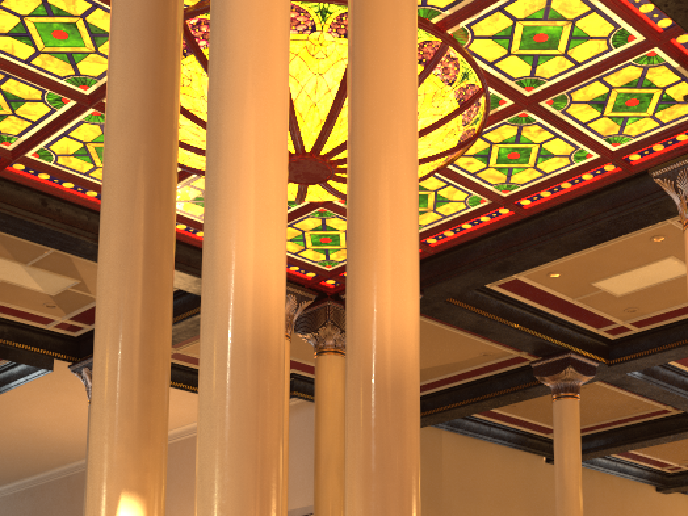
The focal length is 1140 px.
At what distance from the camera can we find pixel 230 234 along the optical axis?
4875 millimetres

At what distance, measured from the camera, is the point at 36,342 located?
1481 centimetres

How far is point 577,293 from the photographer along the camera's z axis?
44.8ft

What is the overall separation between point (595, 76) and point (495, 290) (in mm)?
4463

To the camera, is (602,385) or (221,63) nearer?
(221,63)

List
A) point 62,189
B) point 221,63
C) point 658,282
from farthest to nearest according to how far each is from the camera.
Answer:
point 658,282
point 62,189
point 221,63

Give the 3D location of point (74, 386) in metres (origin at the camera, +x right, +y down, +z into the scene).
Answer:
(-4.02, 1.93, 17.46)

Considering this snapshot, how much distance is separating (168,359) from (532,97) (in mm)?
5196

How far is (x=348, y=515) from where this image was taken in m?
5.06

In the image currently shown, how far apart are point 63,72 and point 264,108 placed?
4.88m

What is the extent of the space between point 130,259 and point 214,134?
30.4 inches

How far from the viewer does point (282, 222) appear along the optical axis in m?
5.01

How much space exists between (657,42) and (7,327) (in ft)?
29.2

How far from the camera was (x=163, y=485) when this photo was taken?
17.0ft

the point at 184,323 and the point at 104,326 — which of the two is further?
the point at 184,323

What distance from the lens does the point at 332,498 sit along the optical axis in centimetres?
1236

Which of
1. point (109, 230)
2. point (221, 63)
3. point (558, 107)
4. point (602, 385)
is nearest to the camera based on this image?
point (221, 63)

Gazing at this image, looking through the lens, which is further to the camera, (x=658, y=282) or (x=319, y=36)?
(x=658, y=282)

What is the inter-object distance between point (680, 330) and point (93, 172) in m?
7.58

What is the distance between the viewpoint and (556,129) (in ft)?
33.5

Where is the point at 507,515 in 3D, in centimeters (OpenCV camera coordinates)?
(283, 434, 1909)

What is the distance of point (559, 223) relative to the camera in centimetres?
1152

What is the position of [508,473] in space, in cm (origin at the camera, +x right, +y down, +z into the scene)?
(288, 366, 1943)
